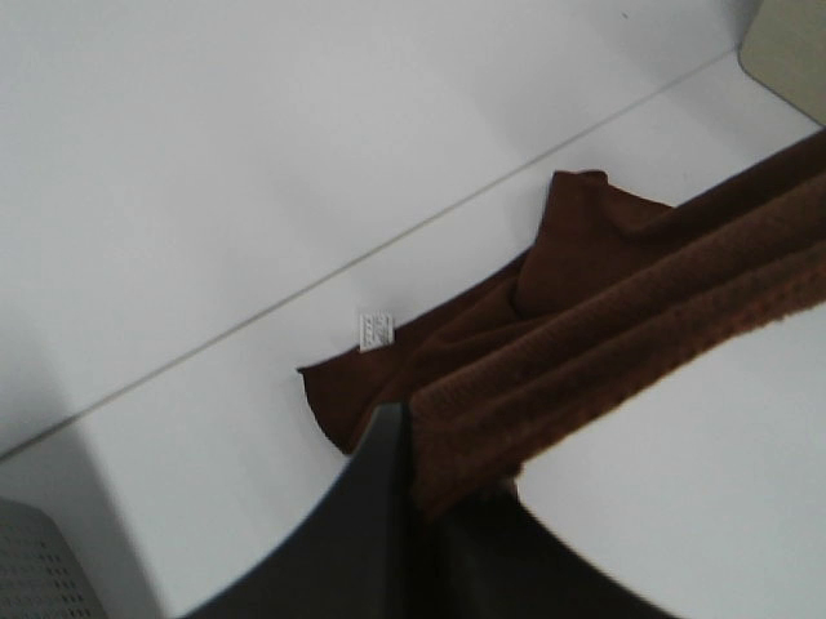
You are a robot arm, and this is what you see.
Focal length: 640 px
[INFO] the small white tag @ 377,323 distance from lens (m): 0.518
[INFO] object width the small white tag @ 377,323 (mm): 26
